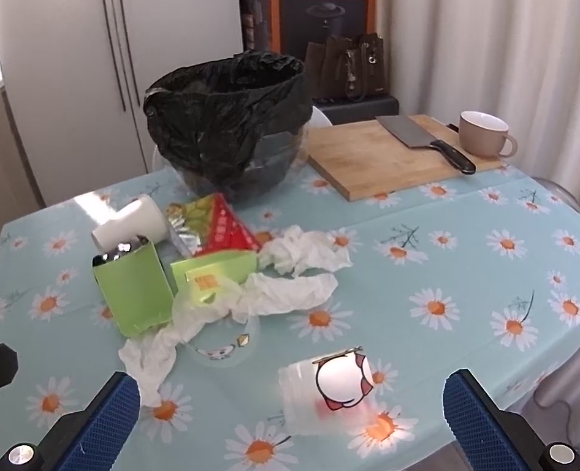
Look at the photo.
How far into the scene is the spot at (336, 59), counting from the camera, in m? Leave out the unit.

1.176

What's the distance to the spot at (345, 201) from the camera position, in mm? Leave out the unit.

570

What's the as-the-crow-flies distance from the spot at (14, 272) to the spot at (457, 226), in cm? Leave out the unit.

67.6

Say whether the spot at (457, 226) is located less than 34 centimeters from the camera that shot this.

No.

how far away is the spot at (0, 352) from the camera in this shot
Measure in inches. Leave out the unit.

4.6

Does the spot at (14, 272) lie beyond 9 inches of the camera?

Yes.

